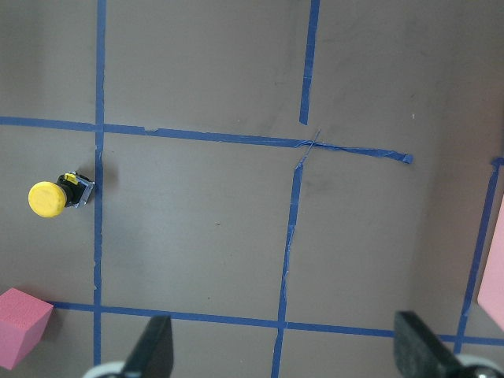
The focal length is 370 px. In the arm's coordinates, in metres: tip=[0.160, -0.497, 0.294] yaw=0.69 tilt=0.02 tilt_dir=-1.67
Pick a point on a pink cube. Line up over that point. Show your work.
Pink cube: at (25, 314)
Spot straight below the gripper: (268, 209)
Gap right in the picture ~ -0.301 m
Gap up in the picture ~ -0.120 m
Picture right, in the arm's axes = (cos(yaw), sin(yaw)) = (cos(0.69), sin(0.69)) = (0.771, 0.637)
Picture up, in the arm's axes = (-sin(yaw), cos(yaw)) = (-0.637, 0.771)
Move = gap right * picture right + gap up * picture up = -0.301 * (0.771, 0.637) + (-0.120) * (-0.637, 0.771) = (-0.156, -0.284) m
New position = tip + move = (0.160, -0.497) + (-0.156, -0.284) = (0.004, -0.781) m
Distance to move = sqrt((-0.156)**2 + (-0.284)**2) = 0.324 m
Lined up before the move (within 0.02 m)? 0.324 >= 0.02, so no
